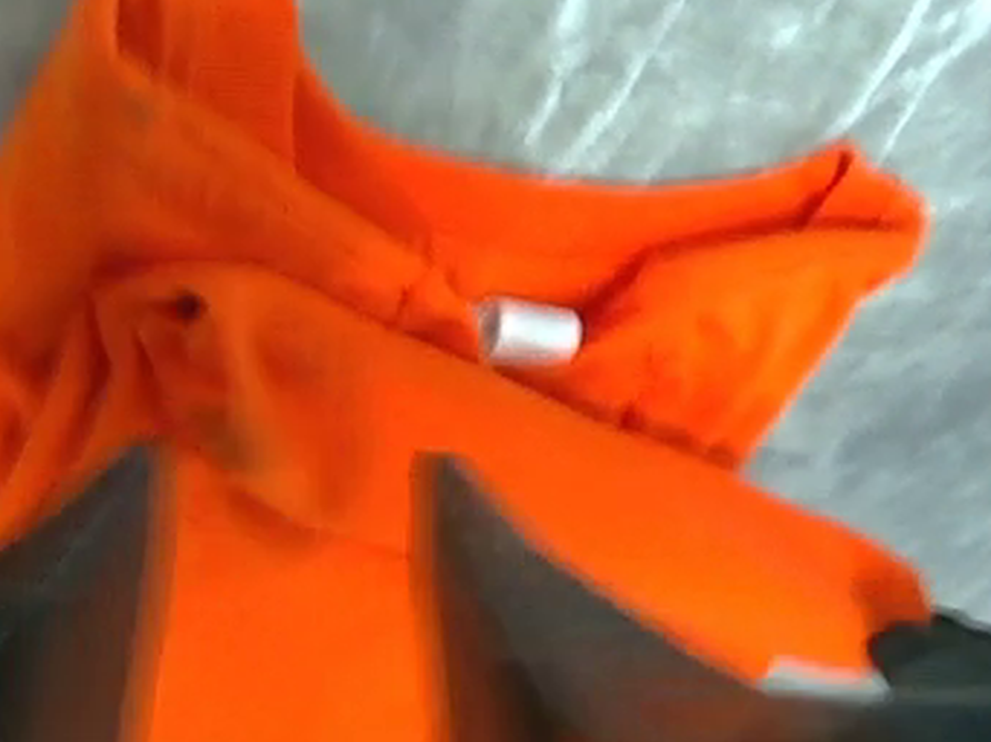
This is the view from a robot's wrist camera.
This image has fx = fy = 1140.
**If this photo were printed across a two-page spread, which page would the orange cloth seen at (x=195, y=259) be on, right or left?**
left

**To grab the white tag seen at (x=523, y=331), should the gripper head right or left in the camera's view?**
right

